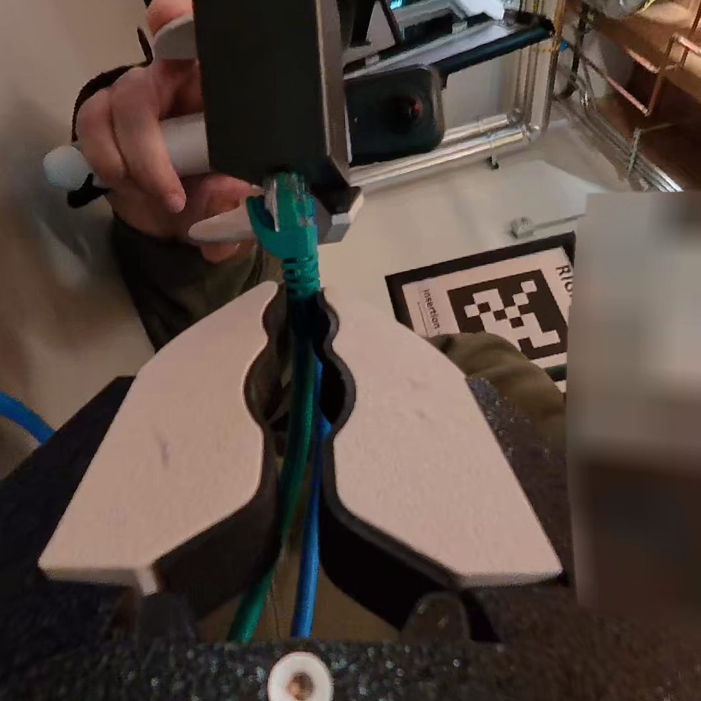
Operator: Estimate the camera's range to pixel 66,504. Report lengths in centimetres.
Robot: 6.8
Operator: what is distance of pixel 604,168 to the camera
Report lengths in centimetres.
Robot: 389.5
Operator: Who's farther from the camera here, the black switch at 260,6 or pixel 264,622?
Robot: pixel 264,622
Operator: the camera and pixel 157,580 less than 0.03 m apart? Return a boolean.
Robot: False
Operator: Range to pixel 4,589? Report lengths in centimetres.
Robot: 5.8
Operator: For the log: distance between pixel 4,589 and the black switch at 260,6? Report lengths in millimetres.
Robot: 96
